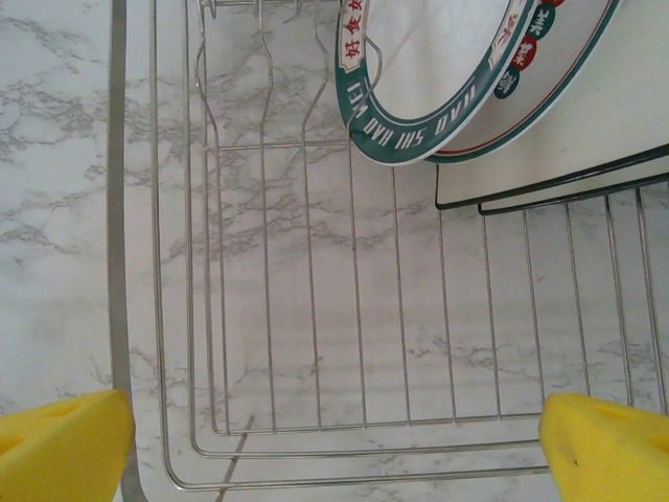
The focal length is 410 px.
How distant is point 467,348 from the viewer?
29.9cm

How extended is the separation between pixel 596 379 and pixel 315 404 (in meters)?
0.205

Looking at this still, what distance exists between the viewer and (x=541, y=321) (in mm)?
300

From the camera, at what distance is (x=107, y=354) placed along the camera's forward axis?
0.300 m

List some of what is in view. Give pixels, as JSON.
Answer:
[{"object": "dish rack", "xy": [118, 261]}]

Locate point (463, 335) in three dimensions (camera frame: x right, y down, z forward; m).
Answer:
(0.094, 0.059, 0.300)

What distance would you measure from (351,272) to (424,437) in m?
0.130

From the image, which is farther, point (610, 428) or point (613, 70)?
point (613, 70)

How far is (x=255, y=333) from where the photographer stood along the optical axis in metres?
0.300

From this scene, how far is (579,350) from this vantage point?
0.298m

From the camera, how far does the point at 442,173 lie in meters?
0.272

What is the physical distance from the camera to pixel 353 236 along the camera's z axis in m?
0.304

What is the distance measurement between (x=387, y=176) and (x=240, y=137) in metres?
0.115

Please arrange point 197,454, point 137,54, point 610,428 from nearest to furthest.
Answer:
1. point 610,428
2. point 197,454
3. point 137,54

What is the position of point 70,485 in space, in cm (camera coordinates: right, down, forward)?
(-4.8, 4.2, 7.4)

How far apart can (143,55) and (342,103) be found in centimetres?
16.3

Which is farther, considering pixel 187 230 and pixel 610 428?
pixel 187 230

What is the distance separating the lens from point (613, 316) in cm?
30.0
